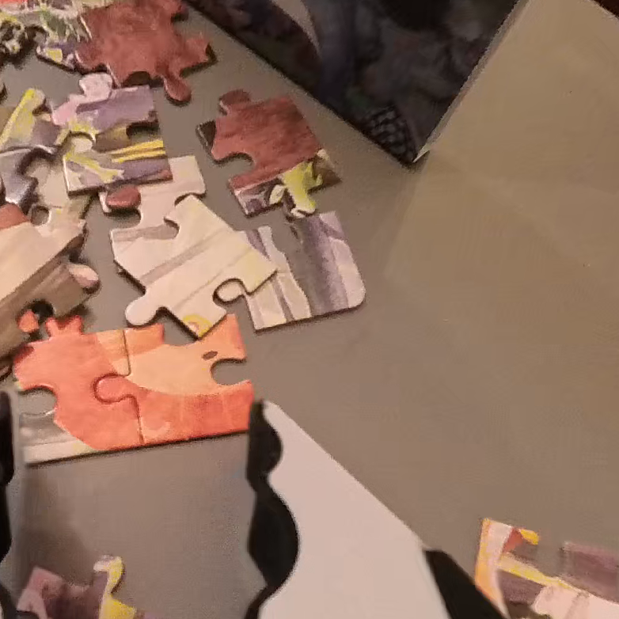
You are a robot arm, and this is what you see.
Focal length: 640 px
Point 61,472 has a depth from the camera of 15 centimeters.
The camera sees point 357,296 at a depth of 19 centimeters.
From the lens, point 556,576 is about 17 centimeters away.
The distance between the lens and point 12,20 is 21 centimeters.
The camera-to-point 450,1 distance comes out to 19 centimeters.
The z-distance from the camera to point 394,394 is 18 centimeters.
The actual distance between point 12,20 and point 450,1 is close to 13 centimeters.
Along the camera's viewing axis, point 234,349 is 18 centimeters out.
